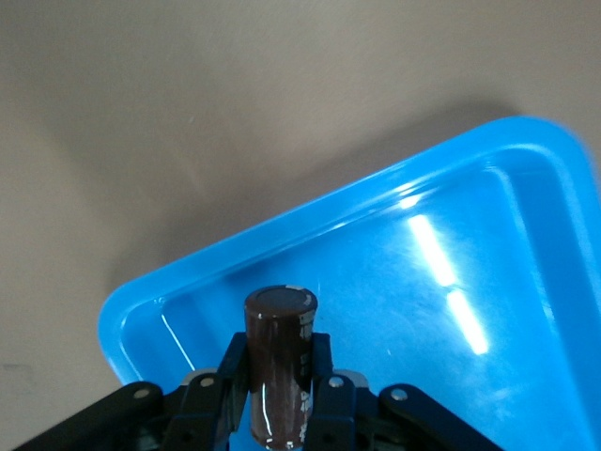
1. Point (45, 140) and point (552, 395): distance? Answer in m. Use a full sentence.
The actual distance between point (45, 140) and point (552, 395) is close to 0.336 m.
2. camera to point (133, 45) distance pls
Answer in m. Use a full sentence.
The z-distance from the camera to point (133, 45) is 0.188 m.
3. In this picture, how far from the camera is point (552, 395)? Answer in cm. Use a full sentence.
Point (552, 395) lies at roughly 22.3 cm from the camera.
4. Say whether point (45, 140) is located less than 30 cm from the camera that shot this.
Yes.
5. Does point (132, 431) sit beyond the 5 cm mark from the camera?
Yes.
